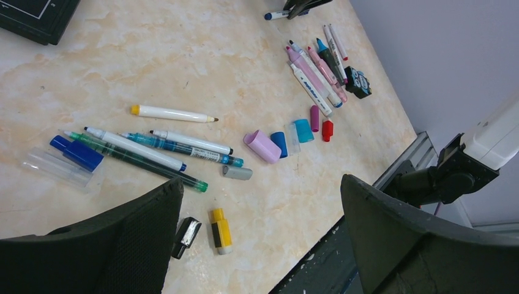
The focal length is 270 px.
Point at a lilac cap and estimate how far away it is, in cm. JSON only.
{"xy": [256, 140], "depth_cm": 29.6}
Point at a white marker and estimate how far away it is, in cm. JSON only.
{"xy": [121, 142], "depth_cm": 21.3}
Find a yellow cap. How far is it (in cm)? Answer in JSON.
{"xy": [136, 108], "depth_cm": 23.3}
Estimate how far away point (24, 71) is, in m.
0.194
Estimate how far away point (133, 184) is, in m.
0.216
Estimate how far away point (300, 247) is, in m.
0.309
